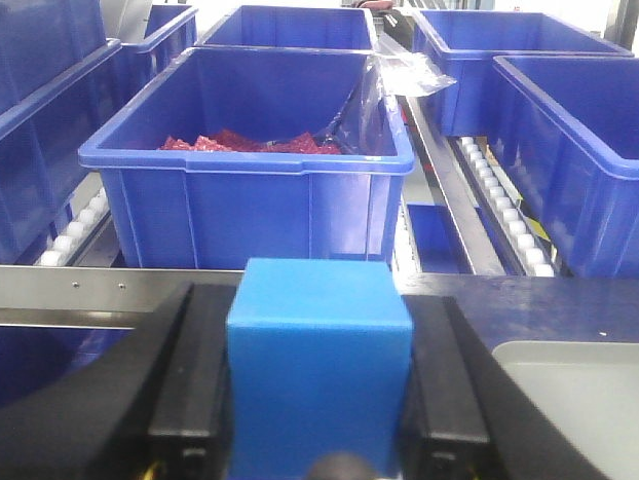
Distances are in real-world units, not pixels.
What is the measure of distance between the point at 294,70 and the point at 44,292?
0.56m

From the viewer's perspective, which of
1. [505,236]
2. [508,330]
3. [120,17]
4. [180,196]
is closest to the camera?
[508,330]

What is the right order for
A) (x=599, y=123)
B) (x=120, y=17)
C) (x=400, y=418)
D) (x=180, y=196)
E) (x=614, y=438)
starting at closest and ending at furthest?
1. (x=400, y=418)
2. (x=614, y=438)
3. (x=180, y=196)
4. (x=599, y=123)
5. (x=120, y=17)

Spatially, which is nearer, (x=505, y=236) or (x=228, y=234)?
(x=228, y=234)

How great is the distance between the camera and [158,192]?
547 mm

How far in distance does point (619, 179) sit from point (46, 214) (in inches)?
27.76

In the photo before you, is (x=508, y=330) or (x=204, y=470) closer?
(x=204, y=470)

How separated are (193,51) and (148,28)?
0.41m

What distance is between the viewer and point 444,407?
86mm

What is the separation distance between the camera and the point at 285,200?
55.4 cm

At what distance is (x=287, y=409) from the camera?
10.5 cm

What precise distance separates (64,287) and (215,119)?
0.46 meters

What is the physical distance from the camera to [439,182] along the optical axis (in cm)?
79.6

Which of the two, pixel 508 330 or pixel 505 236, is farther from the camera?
pixel 505 236

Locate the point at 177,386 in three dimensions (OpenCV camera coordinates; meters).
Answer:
(-0.024, 0.025, 0.089)

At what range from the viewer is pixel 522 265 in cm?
68.0

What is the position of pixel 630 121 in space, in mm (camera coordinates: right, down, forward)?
(566, -216, 945)

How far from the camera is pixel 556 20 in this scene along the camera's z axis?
1.19 metres

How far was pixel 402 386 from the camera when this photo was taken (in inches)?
3.98

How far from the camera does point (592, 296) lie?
550 millimetres

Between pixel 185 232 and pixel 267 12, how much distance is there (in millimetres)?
881

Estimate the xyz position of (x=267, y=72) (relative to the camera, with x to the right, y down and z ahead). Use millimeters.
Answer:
(-95, -306, 920)

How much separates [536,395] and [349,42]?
3.496 ft
